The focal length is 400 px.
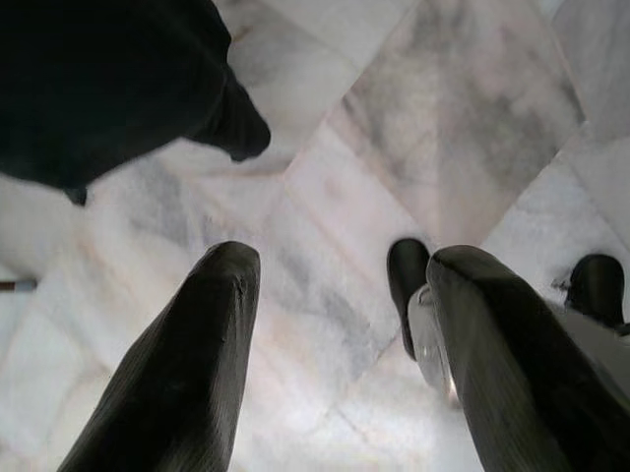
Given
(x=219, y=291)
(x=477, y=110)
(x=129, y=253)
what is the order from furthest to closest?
(x=129, y=253) → (x=477, y=110) → (x=219, y=291)

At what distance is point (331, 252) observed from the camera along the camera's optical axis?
2.129ft

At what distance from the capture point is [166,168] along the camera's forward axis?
2.227 ft

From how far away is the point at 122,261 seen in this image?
69.7cm

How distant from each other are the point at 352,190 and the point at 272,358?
30.8 centimetres

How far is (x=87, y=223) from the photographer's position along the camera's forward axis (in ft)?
2.307

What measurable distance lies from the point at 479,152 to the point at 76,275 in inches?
28.19

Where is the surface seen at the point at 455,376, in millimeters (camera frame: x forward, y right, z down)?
(92, 31, 32)

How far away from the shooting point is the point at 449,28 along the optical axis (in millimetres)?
616

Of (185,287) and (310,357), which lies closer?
(185,287)

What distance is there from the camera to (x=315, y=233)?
2.137 feet

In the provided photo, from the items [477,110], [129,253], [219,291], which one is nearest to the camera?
[219,291]

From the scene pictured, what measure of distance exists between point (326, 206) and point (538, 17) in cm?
42.8

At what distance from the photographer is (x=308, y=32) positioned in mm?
642

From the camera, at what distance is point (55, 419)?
733 mm

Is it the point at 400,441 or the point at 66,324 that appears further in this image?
the point at 66,324

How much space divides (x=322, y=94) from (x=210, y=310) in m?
0.624

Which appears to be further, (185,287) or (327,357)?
(327,357)

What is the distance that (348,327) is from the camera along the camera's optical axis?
649 millimetres

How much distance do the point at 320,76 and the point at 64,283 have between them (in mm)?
577

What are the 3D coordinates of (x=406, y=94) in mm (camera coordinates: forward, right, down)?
(627, 134, -221)

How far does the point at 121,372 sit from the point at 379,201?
59.4 cm

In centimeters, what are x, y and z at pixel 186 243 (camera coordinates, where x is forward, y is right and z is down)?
(68.0, -22.7, 1.3)
